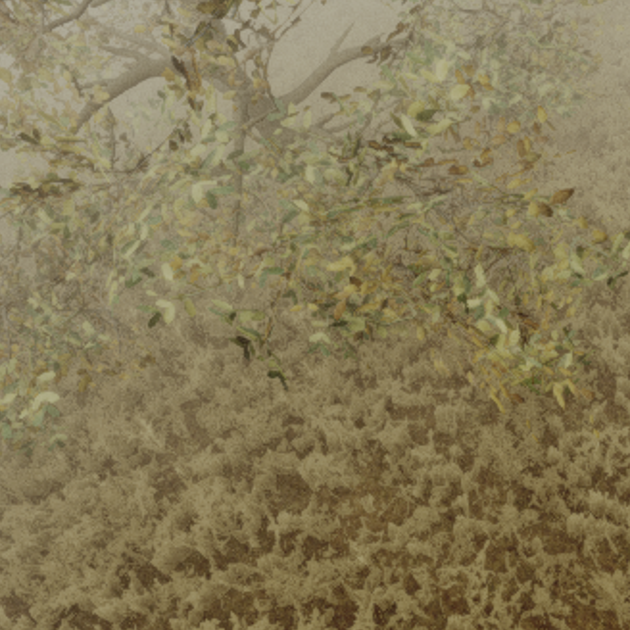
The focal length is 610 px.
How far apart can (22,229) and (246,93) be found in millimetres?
2776

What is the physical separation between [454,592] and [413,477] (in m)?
1.19

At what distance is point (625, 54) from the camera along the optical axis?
10761 mm

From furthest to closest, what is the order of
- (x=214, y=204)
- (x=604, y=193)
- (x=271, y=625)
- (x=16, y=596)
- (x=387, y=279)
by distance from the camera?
1. (x=604, y=193)
2. (x=16, y=596)
3. (x=271, y=625)
4. (x=387, y=279)
5. (x=214, y=204)

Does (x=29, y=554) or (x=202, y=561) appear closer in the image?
(x=202, y=561)

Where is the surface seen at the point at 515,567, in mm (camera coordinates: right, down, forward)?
(1976, 2413, 6082)

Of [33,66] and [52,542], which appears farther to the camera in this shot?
[52,542]

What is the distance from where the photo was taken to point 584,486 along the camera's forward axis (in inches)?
254

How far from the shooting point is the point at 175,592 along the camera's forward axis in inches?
279

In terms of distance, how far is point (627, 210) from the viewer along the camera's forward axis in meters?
7.98

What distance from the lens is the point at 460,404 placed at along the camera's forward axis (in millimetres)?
7357

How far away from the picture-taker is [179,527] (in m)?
7.73

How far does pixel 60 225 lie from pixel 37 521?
13.9 feet

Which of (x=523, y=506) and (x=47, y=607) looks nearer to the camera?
(x=523, y=506)

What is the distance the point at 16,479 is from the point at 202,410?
254 centimetres

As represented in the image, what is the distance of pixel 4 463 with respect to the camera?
29.0 feet

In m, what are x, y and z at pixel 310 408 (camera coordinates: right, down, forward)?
(-0.02, 1.13, 7.95)

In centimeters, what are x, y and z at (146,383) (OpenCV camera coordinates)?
(-239, 93, 929)

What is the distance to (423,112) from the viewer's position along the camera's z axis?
4.16 metres

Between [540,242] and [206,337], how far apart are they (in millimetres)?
5835

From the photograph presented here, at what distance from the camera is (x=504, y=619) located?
19.1ft

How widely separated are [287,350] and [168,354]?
2.19 meters

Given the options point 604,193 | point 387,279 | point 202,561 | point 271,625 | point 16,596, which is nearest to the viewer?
point 387,279
